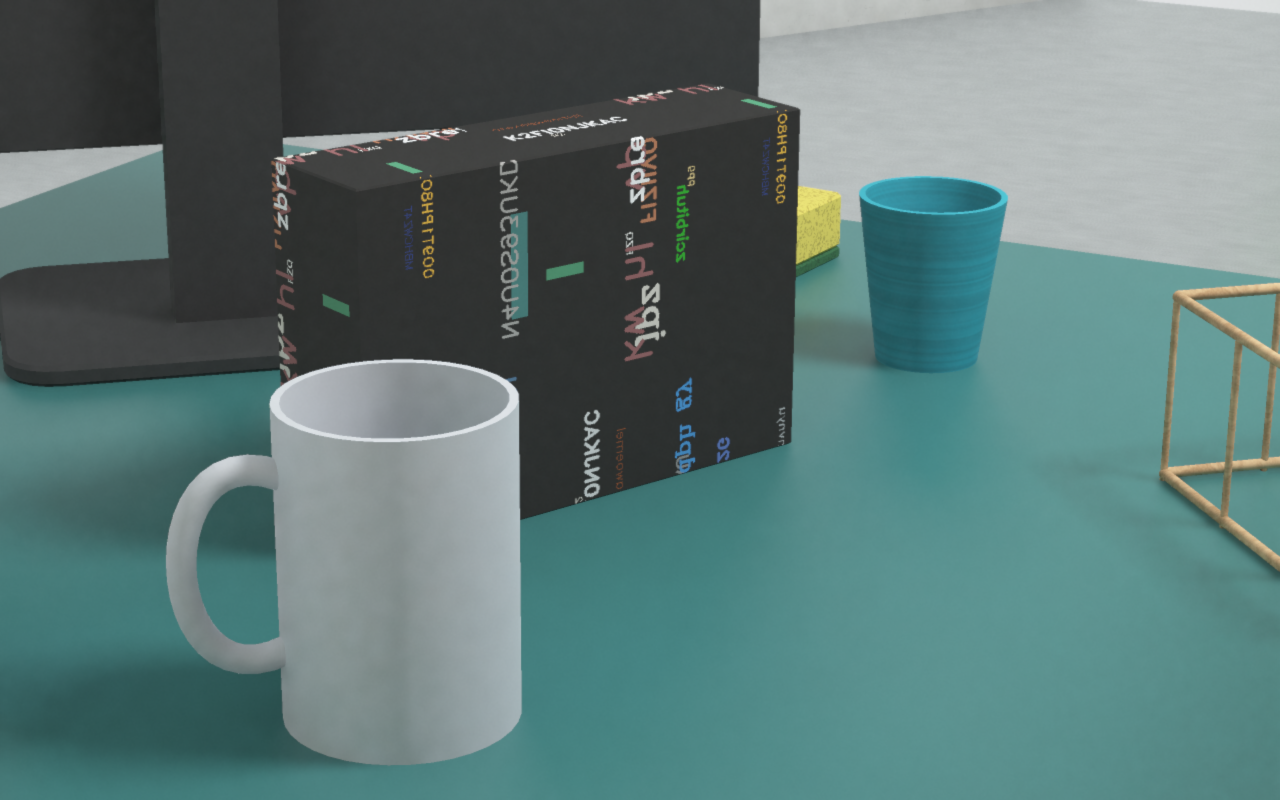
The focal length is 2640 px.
Need the closer of the mug seen at (381,560) and the point at (1063,316) to the camera.
Answer:
the mug seen at (381,560)
How far is the cup seen at (930,268) from me, looking through this camera?
Answer:
1.216 meters
Find the real distance, not the image one, between the monitor seen at (268,92) and the cup seen at (930,268).
Answer:
0.323 meters
What depth does the camera see the box seen at (566,276) at?
Answer:
1.044 meters
